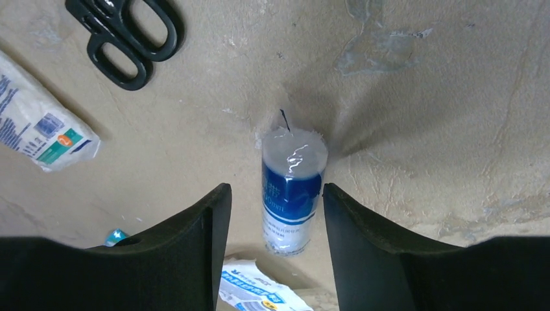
In the approach direction, what's the distance between the fingertips and the white packet near (43, 131) in inches? Number only.
Answer:
2.1
